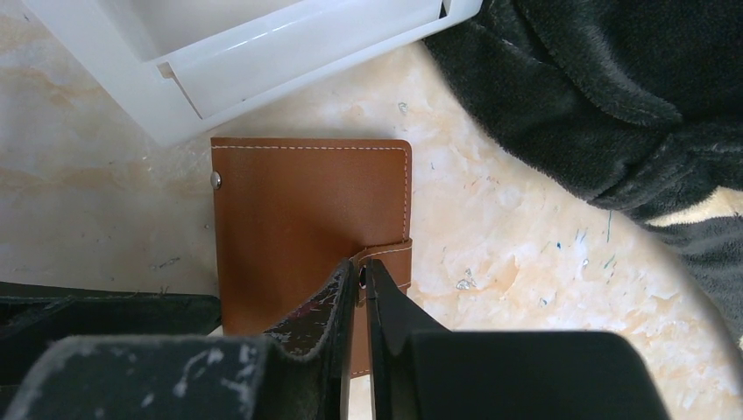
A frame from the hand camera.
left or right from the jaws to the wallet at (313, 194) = Left.
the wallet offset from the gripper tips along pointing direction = 1.9 cm.
